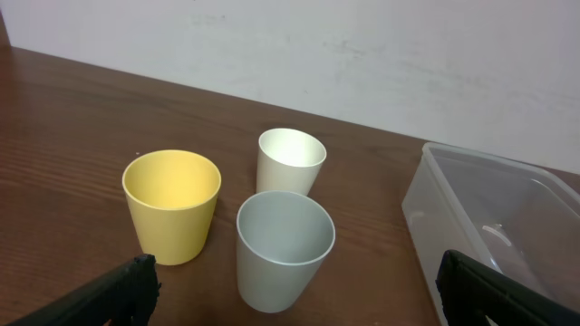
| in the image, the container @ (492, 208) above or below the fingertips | above |
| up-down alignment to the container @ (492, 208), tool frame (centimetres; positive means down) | 16.5 |
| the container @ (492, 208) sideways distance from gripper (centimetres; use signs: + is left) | -28.1 |
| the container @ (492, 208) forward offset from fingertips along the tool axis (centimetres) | 27.0 |
